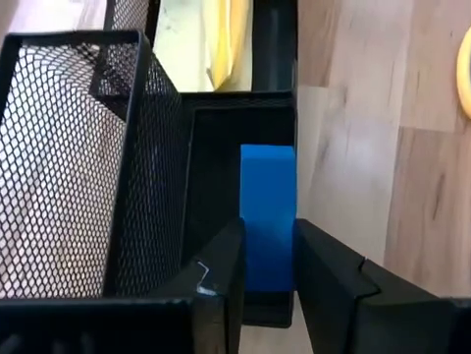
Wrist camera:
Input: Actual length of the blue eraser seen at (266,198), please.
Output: 0.044m.
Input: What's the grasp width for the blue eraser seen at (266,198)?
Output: 0.015m.
